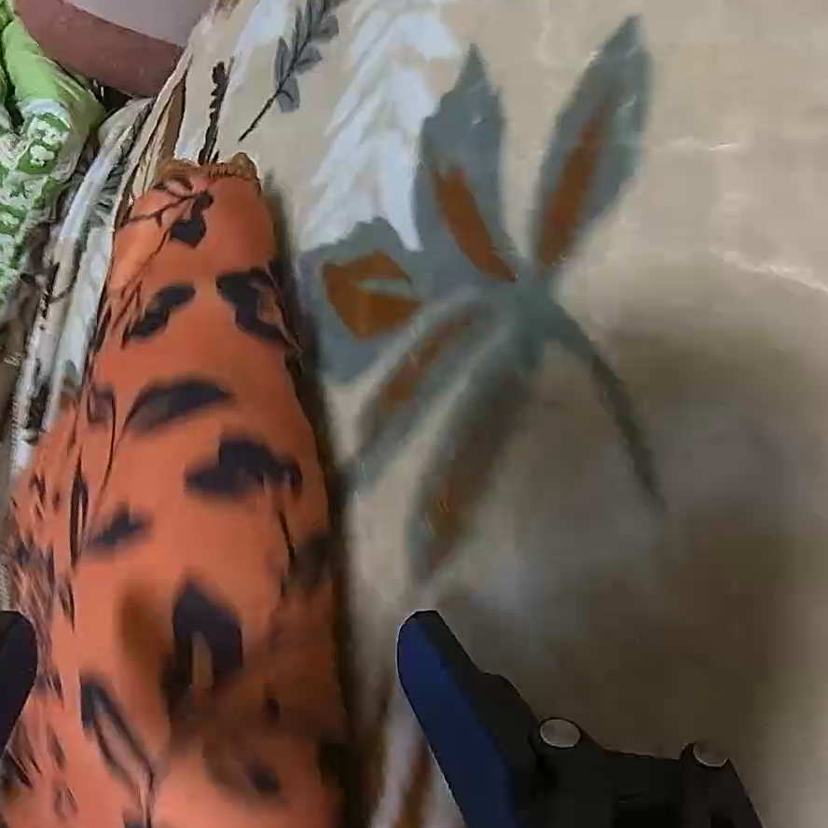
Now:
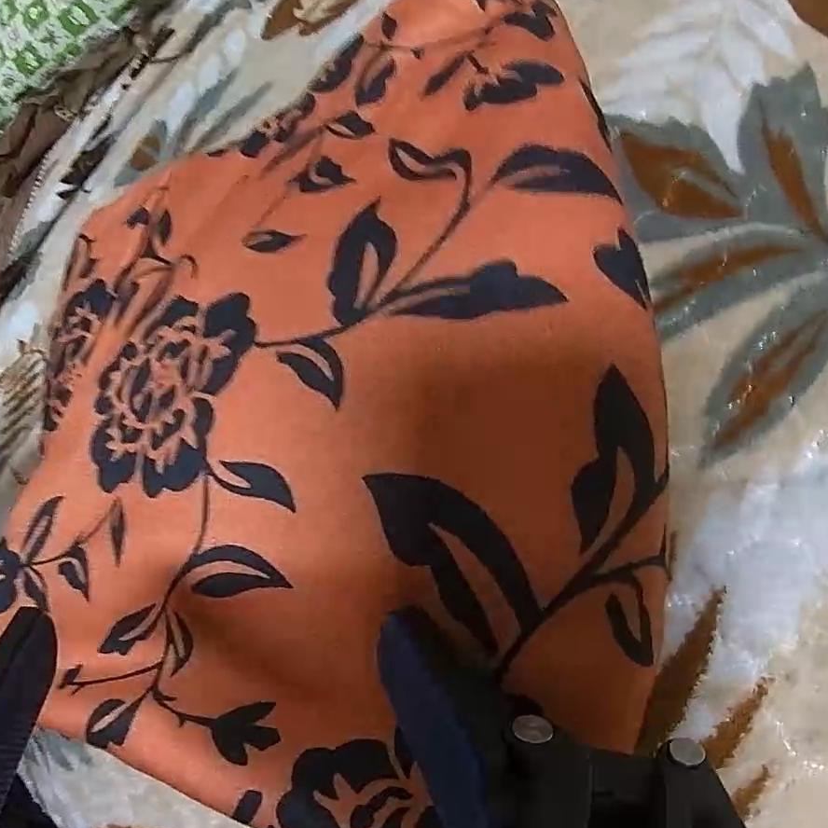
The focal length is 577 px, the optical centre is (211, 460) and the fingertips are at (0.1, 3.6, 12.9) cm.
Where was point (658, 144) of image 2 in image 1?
[349, 262]
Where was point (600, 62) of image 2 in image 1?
[303, 192]
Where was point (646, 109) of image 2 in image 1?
[338, 224]
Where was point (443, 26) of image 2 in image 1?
[134, 258]
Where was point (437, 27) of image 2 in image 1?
[131, 261]
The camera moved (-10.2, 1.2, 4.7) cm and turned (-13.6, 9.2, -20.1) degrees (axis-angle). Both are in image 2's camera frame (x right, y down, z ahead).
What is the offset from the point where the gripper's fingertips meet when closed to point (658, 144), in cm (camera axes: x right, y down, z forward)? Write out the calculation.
Same point in image 1: (349, 262)
Lens distortion: too large to triangulate
Depth ≈ 12.5 cm
Right of the camera ≈ 14.8 cm
Down from the camera ≈ -10.5 cm
From the fingertips = (right, down, depth) − fingertips = (14.8, -10.5, 12.5) − (0.1, 3.6, 12.9) = (14.7, -14.1, -0.4) cm
If I closed now, would that point be between the fingertips? no
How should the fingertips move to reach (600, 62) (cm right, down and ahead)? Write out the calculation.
Same point in image 1: (303, 192)
Lens distortion: too large to triangulate
Depth ≈ 14.4 cm
Right of the camera ≈ 15.2 cm
Down from the camera ≈ -15.5 cm
From the fingertips = (right, down, depth) − fingertips = (15.2, -15.5, 14.4) − (0.1, 3.6, 12.9) = (15.1, -19.1, 1.5) cm
If I closed now, would that point be between the fingertips? no
